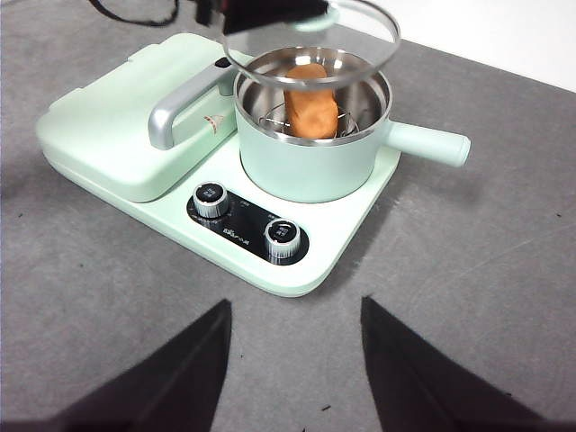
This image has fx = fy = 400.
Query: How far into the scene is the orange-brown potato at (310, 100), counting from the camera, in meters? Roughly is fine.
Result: 0.40 meters
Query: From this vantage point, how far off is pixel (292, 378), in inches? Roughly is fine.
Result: 14 inches
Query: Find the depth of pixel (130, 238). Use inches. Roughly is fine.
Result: 18 inches
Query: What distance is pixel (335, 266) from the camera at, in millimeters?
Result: 439 millimeters
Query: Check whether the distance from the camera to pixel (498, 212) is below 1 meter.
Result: Yes
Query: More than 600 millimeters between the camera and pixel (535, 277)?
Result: No
